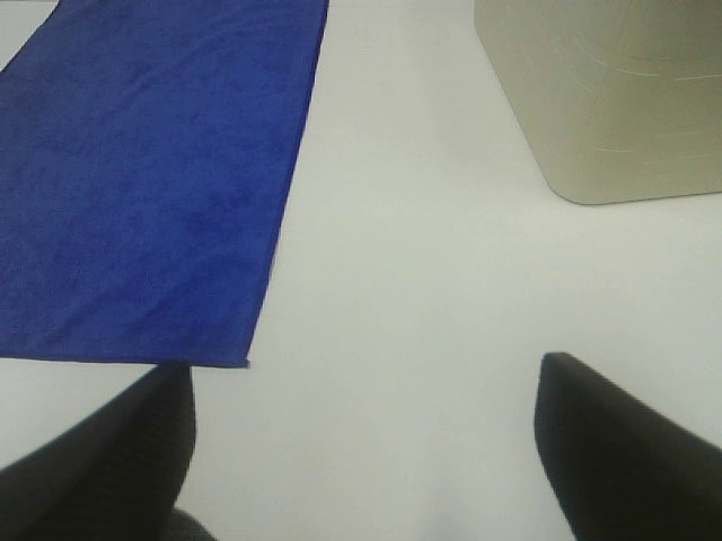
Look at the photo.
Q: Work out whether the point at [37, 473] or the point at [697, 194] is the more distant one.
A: the point at [697, 194]
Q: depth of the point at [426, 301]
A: about 0.384 m
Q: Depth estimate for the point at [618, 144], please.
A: about 0.359 m
